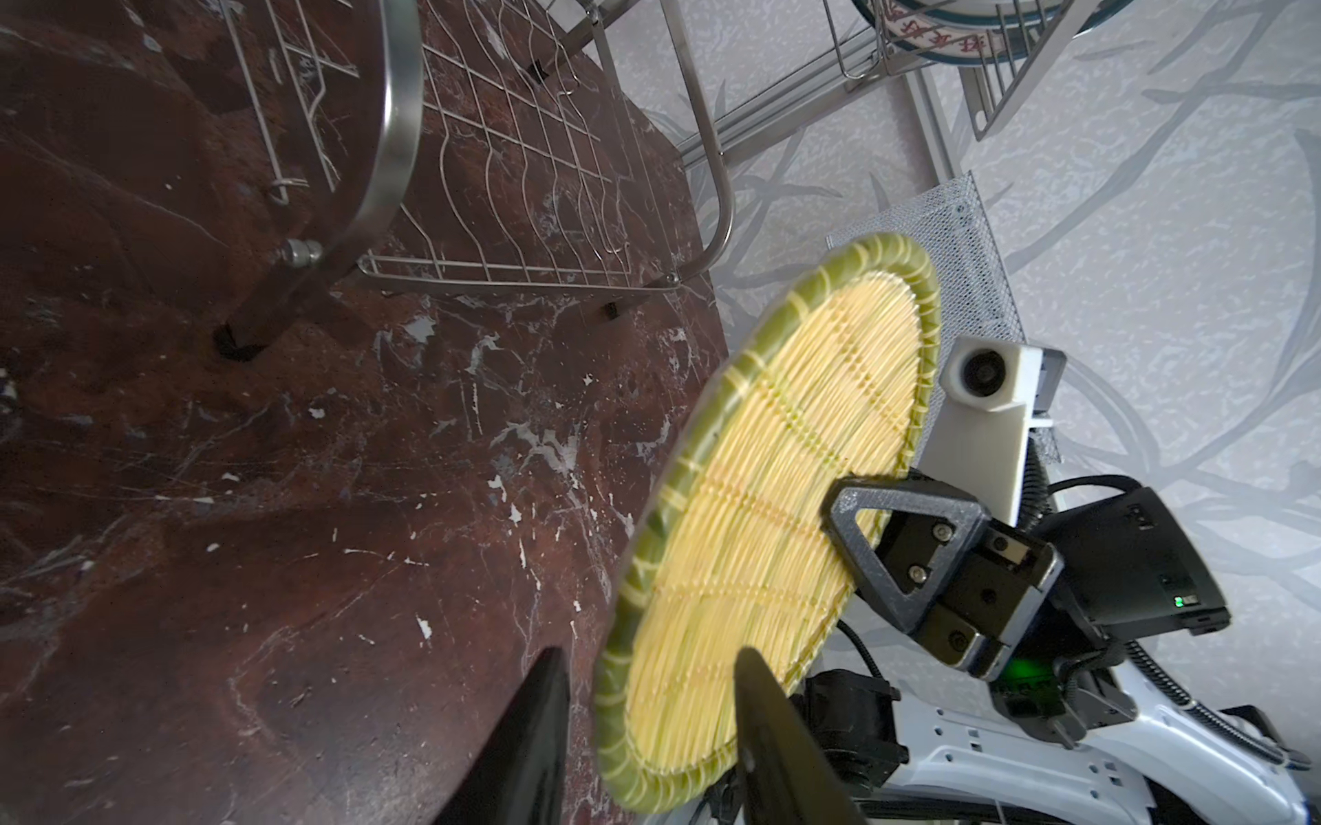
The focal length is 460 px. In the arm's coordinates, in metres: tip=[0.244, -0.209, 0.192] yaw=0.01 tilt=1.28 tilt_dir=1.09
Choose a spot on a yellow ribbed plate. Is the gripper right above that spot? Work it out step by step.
Yellow ribbed plate: at (809, 410)
Going straight down, the gripper lands at: (620, 680)
Offset right in the picture ≈ 0.042 m
Offset up in the picture ≈ 0.071 m
Picture right, in the arm's axes = (cos(yaw), sin(yaw)) = (cos(0.01), sin(0.01)) = (1.000, 0.010)
Picture up, in the arm's axes = (-sin(yaw), cos(yaw)) = (-0.010, 1.000)
Move = offset right × picture right + offset up × picture up = 0.042 × (1.000, 0.010) + 0.071 × (-0.010, 1.000) = (0.041, 0.071) m
Target = tip + move = (0.244, -0.209) + (0.041, 0.071) = (0.285, -0.138) m
Distance to move = √(0.041² + 0.071²) = 0.082 m
Lined up (within 0.02 m)? 0.082 ≥ 0.02, so no
